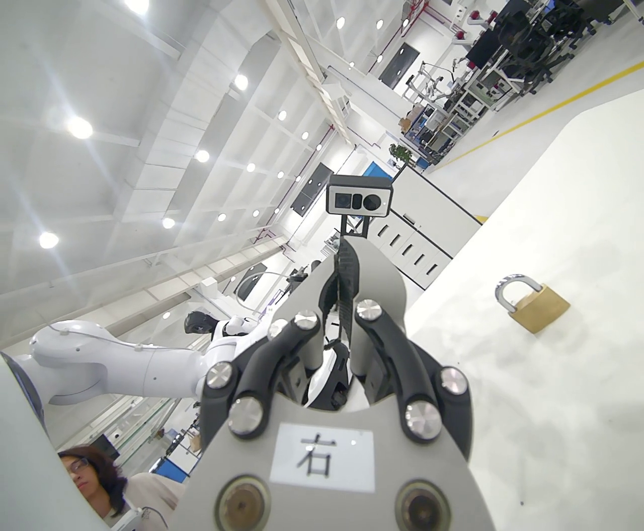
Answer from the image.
Who is nearer to the camera, the white table @ (578, 210) or the brass padlock @ (533, 303)? Tell me briefly.
Answer:
Going with the brass padlock.
Who is nearer to the camera, the point at (511, 229) or the point at (452, 124)? Tell me briefly.
Answer:
Going with the point at (511, 229).
Who is nearer to the camera, the point at (389, 239) or the point at (536, 58)? Tell me briefly.
Answer:
Going with the point at (389, 239).
Who is nearer to the camera, the point at (531, 65) or the point at (387, 56)? Tell me briefly.
Answer:
Going with the point at (531, 65).
Compute the norm of the vector from the point at (511, 229) to the white table @ (578, 210). Tell me briefly.
Answer:
Approximately 0.11 meters.
Find the distance between the point at (192, 365) and the camera. Tell me briefly.
Answer:
0.42 meters from the camera.
